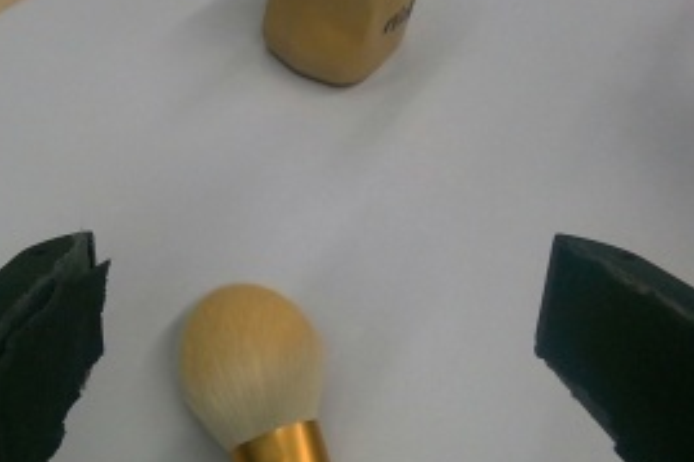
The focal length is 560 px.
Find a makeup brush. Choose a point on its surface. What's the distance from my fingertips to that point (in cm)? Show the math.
Where the fingertips would meet: at (318, 264), depth ≈ 11.4 cm
Makeup brush: at (248, 349), depth ≈ 17.3 cm
Forward = object depth - fingertip depth = 17.3 - 11.4 = 5.9 cm
Right of the fingertips ≈ -1.6 cm
Down from the fingertips ≈ 3.0 cm
Total distance = √(forward² + right² + down²) = √(5.9² + (-1.6)² + 3.0²) = 6.8 cm
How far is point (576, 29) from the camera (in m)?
0.330
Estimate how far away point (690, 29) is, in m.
0.339
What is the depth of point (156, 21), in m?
0.305
